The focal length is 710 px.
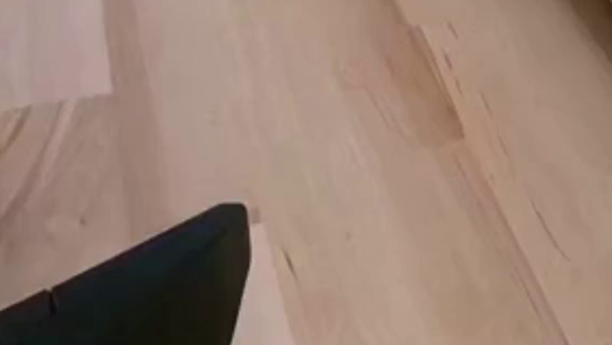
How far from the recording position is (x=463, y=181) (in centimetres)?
28.6

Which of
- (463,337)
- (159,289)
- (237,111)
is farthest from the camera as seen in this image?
(237,111)

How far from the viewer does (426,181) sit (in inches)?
11.26

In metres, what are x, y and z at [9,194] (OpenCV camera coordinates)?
(-0.105, 0.007, 0.281)

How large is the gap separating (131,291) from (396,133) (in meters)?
0.229

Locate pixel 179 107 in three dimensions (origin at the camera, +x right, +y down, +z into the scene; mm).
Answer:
(-51, -28, 307)

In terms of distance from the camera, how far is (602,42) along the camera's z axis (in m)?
0.338

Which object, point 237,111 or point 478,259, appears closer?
point 478,259

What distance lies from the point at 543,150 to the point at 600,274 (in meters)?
0.061

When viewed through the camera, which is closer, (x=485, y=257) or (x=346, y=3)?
(x=485, y=257)

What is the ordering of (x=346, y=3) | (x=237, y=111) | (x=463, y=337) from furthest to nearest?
(x=346, y=3) > (x=237, y=111) > (x=463, y=337)

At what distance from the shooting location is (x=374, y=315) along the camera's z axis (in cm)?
25.2

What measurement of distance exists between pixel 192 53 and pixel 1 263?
11.6 centimetres

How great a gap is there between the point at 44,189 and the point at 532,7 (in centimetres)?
24.3

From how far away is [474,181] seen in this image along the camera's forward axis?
0.938ft

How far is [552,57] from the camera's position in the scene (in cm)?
33.0

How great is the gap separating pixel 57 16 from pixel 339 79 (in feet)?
0.431

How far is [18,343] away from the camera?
7.1cm

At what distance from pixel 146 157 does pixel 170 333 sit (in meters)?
0.210

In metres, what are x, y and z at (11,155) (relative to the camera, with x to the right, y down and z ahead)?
(-0.109, -0.008, 0.292)

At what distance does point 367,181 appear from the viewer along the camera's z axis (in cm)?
28.6

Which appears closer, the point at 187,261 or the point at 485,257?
the point at 187,261

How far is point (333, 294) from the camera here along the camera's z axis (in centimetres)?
25.7
